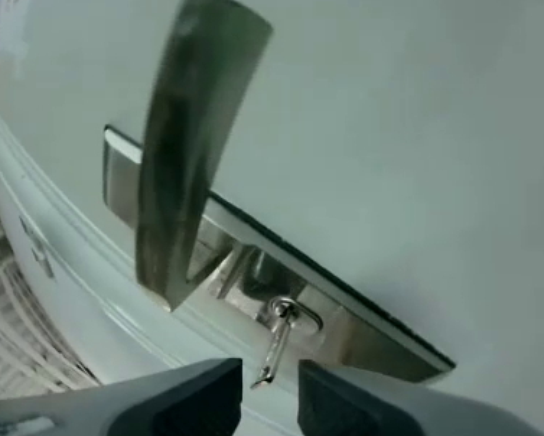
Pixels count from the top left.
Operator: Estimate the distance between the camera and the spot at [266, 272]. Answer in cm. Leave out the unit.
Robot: 12.3
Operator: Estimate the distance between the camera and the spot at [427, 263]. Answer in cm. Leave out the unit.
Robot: 9.3
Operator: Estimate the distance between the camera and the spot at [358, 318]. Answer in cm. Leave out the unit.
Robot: 11.2
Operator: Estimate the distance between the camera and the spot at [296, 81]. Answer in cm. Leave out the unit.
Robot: 8.5
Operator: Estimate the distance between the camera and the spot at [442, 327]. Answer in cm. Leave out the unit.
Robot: 10.1
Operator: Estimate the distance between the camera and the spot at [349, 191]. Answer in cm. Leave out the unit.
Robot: 9.5
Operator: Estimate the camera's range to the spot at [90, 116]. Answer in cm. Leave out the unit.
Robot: 13.1
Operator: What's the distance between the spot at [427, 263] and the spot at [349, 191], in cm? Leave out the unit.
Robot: 5.3
